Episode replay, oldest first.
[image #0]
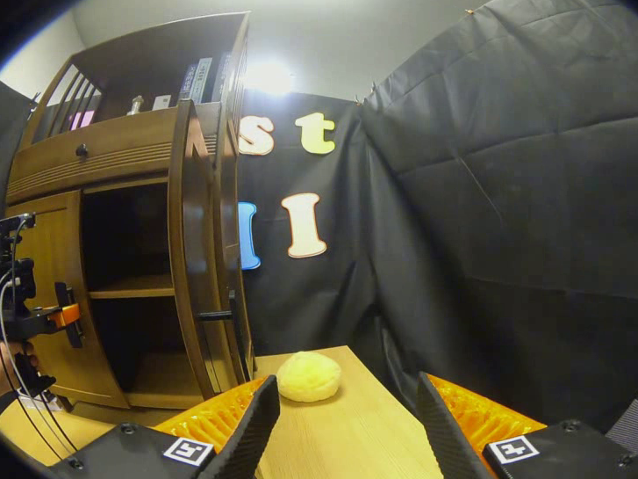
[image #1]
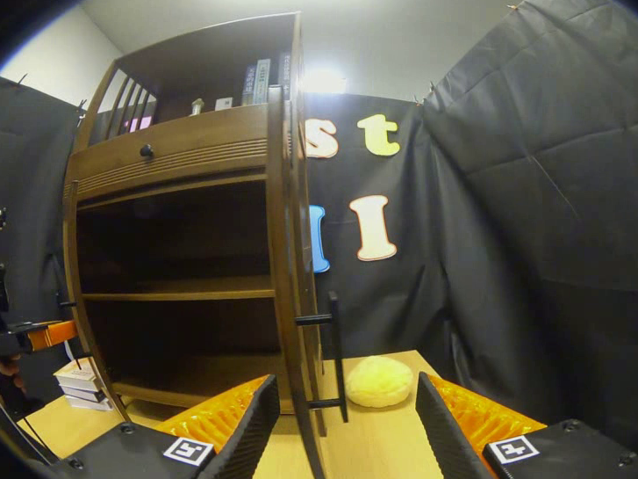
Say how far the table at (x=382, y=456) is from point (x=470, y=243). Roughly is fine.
863 mm.
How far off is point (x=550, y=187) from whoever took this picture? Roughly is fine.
509 mm.
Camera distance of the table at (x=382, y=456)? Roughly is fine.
381 mm.
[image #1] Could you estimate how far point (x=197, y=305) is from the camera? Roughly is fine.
827 mm.
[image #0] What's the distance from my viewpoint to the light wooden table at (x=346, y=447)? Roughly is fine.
413 mm.
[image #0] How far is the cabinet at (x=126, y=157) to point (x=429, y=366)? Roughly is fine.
1093 mm.
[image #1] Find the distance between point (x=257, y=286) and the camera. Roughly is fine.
474 mm.
